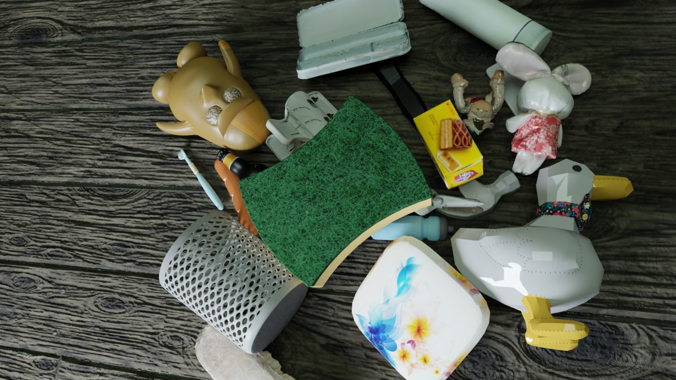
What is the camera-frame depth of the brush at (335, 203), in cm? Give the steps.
Edges: (266, 245), (402, 139)
Actual size across the view ≈ 26.1 cm
Size in pixels = √((402 − 266)² + (245 − 139)²) = 172 px
Focal length ≈ 480 px
Distance = focal length × actual size ÷ size in pixels = 480 × 26.1 ÷ 172 = 72.8 cm
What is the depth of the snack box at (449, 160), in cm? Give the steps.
Edges: (431, 108), (469, 181)
Actual size across the view ≈ 12.4 cm
Size in pixels = √((469 − 431)² + (181 − 108)²) = 82 px
Distance = focal length × actual size ÷ size in pixels = 480 × 12.4 ÷ 82 = 72.6 cm
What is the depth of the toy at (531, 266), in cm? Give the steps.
Edges: (583, 164), (527, 344)
Actual size across the view ≈ 26.4 cm
Size in pixels = √((583 − 527)² + (344 − 164)²) = 189 px
Distance = focal length × actual size ÷ size in pixels = 480 × 26.4 ÷ 189 = 67.0 cm
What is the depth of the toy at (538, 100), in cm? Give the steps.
Edges: (523, 44), (524, 175)
Actual size across the view ≈ 19.9 cm
Size in pixels = √((524 − 523)² + (175 − 44)²) = 131 px
Distance = focal length × actual size ÷ size in pixels = 480 × 19.9 ÷ 131 = 72.9 cm
